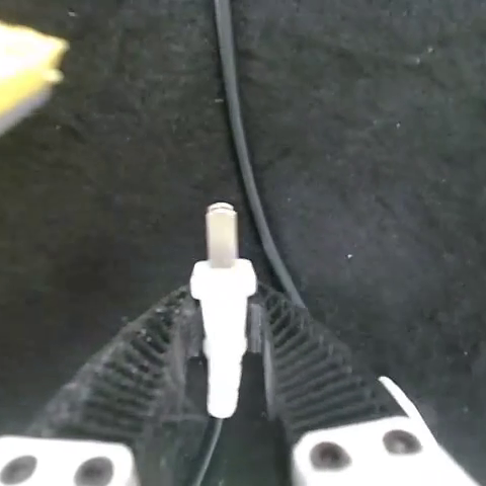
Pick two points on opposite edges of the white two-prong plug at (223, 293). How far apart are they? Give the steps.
Real span ~ 5.5 cm
Edge pixels: (223, 203), (223, 418)
Apparent span = 418 - 203 = 215 px
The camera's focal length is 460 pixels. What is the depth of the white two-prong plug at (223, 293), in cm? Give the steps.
Depth = focal length * real span / apparent span = 460 * 5.5 / 215 = 11.8 cm
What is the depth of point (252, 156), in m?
0.118
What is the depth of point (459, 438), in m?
0.138
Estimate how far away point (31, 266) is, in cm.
11.8
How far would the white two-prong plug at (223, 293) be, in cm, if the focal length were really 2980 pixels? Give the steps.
Depth = focal length * real span / apparent span = 2980 * 5.5 / 215 = 76.2 cm
